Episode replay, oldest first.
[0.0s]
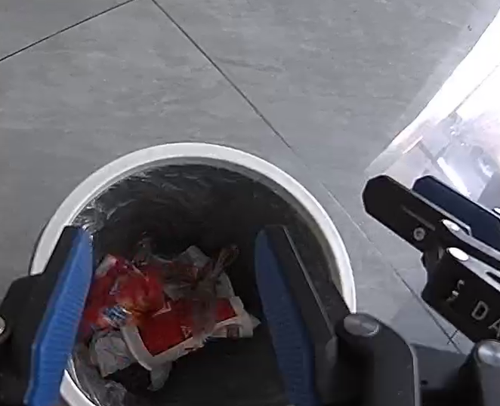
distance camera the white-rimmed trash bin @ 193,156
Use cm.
37.3 centimeters
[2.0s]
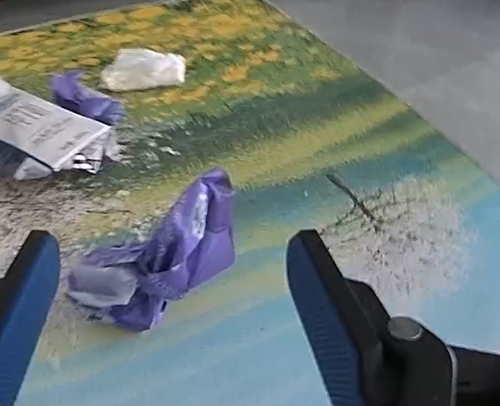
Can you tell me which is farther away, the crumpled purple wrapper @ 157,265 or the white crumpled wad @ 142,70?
the white crumpled wad
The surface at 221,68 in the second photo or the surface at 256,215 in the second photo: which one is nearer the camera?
the surface at 256,215 in the second photo
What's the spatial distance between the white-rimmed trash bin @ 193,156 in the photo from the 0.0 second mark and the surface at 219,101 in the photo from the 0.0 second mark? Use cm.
37.2 centimeters
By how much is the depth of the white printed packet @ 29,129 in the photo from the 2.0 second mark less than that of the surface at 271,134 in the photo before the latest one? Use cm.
45.3 centimeters
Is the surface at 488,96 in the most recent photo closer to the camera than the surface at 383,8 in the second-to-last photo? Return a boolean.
false
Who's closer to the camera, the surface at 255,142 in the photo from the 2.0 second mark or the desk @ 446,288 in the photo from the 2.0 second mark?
the desk @ 446,288 in the photo from the 2.0 second mark
